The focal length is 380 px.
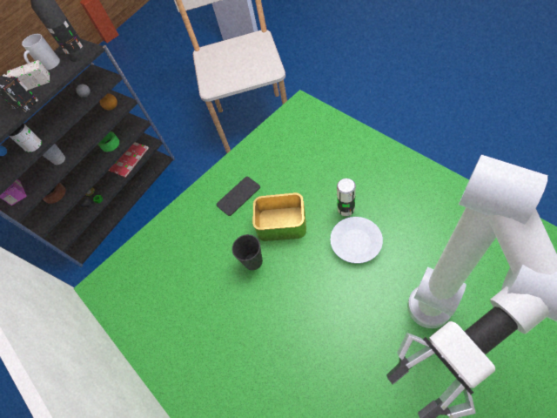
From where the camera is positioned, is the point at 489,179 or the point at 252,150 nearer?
the point at 489,179

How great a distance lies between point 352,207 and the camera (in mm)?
1135

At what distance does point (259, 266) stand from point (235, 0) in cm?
193.8

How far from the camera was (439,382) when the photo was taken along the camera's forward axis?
0.904m

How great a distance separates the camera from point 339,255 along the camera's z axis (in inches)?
42.71

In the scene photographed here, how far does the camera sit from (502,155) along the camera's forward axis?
6.506ft

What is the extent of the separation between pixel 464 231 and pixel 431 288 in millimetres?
253

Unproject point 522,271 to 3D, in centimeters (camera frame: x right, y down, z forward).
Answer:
(34.5, 8.8, 53.7)

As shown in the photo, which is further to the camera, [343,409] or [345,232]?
[345,232]

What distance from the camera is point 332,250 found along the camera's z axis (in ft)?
3.671

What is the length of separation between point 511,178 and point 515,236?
0.084 meters

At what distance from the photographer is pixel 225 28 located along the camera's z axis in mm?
2676

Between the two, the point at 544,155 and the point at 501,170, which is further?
the point at 544,155

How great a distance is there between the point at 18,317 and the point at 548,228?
1293mm

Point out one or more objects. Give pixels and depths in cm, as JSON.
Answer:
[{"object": "bin", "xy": [278, 216], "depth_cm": 120.2}, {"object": "can", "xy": [345, 197], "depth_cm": 107.3}, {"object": "phone", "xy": [238, 196], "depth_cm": 125.9}, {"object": "cup", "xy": [247, 251], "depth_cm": 113.2}]

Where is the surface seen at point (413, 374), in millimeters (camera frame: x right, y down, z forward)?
(328, 402, 921)

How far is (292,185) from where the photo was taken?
1.258 metres

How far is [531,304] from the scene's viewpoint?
53.1cm
